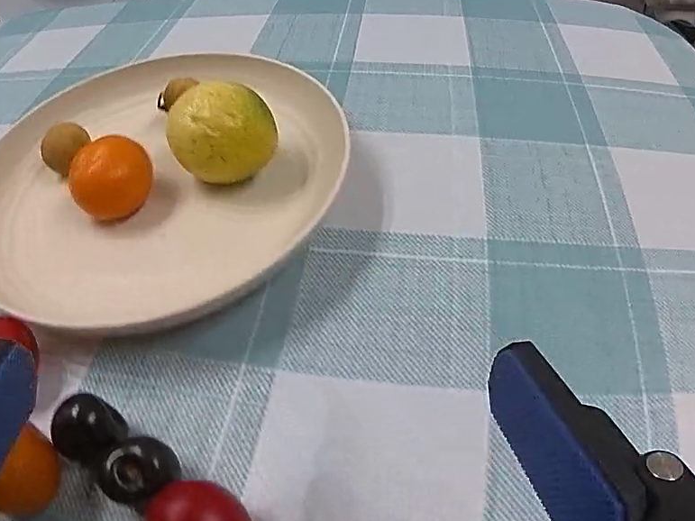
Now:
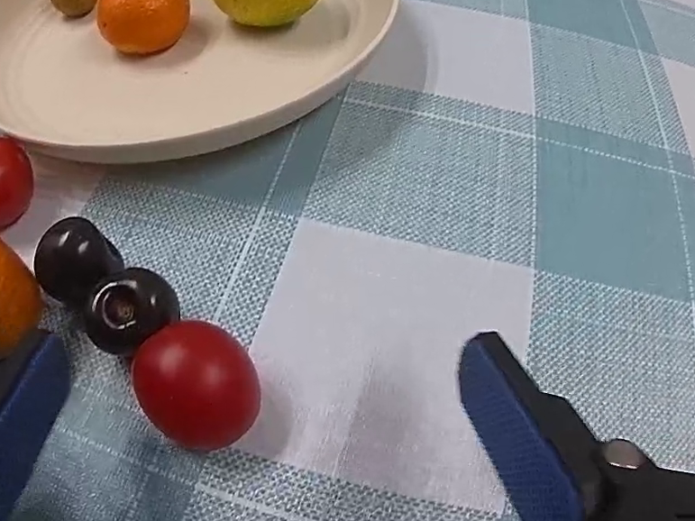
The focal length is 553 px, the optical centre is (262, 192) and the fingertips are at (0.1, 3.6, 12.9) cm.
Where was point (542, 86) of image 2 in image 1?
[493, 205]
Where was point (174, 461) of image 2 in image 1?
out of view
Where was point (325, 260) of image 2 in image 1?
[302, 409]
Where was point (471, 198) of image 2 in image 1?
[430, 333]
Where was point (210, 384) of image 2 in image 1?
out of view
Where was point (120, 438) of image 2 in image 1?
out of view
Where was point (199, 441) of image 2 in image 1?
out of view
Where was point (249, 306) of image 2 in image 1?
[237, 459]
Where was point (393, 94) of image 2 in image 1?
[353, 237]
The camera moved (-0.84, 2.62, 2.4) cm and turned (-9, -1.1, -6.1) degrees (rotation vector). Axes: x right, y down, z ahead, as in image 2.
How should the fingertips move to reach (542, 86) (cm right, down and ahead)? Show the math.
Same point in image 1: (493, 205)
Lens distortion: too large to triangulate
Depth: about 21.3 cm
Right of the camera: about 12.0 cm
Down from the camera: about -4.6 cm
From the fingertips = (right, down, depth) - fingertips = (12.0, -4.6, 21.3) - (0.1, 3.6, 12.9) = (11.9, -8.2, 8.4) cm
Between the fingers? no
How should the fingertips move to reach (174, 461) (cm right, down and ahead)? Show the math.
Same point in image 1: out of view, so can't triangulate
Depth: about 13.0 cm
Right of the camera: about -2.3 cm
Down from the camera: about 7.0 cm
From the fingertips = (right, down, depth) - fingertips = (-2.3, 7.0, 13.0) - (0.1, 3.6, 12.9) = (-2.4, 3.4, 0.1) cm
Between the fingers? no
